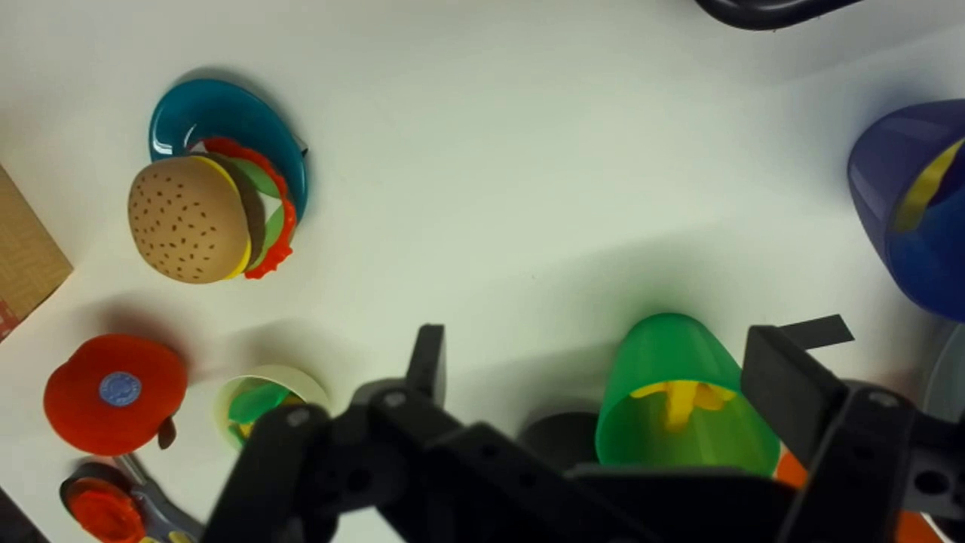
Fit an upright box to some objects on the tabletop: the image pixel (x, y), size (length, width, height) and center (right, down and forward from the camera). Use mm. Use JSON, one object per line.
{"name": "small white cup", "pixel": [297, 381], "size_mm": [75, 49, 36], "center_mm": [-143, 81, 372]}

